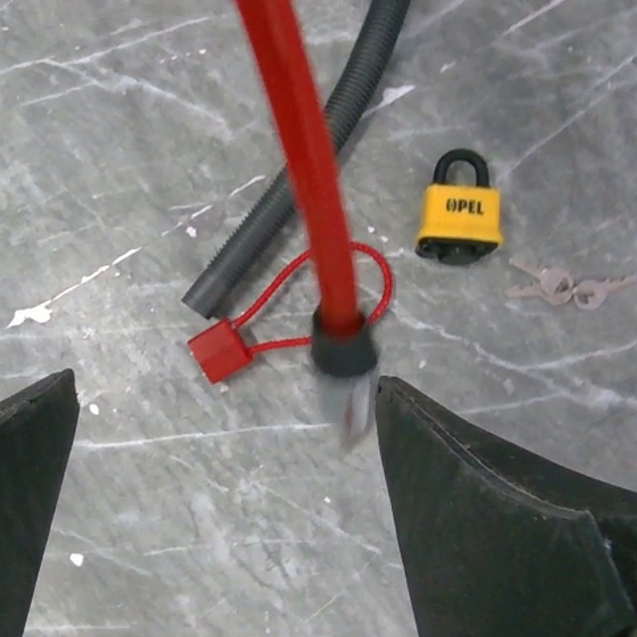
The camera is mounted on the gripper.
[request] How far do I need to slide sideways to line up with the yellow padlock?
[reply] Just about 13.3 centimetres to the right.
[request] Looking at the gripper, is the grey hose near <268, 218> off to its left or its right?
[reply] Hmm, right.
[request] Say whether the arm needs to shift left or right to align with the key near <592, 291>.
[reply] Right for the key near <592, 291>.
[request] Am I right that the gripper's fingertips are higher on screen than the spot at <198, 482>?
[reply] Yes.
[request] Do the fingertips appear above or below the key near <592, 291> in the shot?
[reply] In the shot, the fingertips are below the key near <592, 291>.
